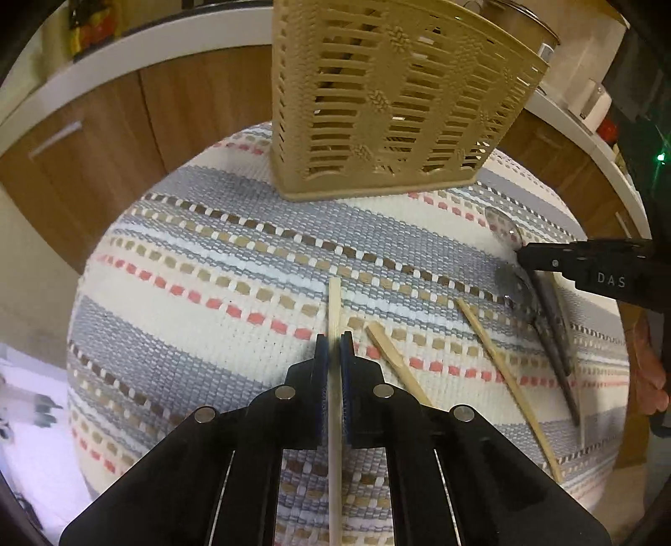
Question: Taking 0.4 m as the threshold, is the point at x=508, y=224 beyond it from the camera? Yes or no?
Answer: No.

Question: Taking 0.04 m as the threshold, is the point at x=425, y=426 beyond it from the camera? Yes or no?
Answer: Yes.

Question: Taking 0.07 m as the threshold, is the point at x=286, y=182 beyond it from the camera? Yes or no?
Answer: Yes.

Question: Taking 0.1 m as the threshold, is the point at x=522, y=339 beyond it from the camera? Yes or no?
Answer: Yes.

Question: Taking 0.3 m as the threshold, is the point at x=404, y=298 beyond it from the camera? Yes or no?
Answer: No.

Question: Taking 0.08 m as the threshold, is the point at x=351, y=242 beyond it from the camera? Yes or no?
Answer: Yes.

